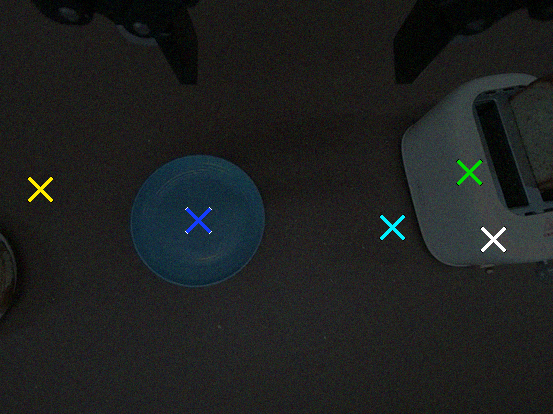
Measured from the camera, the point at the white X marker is thirty-six centimetres away.
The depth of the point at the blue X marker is fifty-one centimetres.
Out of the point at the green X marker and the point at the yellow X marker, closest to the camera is the point at the green X marker.
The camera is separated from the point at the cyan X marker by fifty-two centimetres.
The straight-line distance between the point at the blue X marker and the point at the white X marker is thirty-eight centimetres.
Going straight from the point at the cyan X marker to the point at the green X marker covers seventeen centimetres.
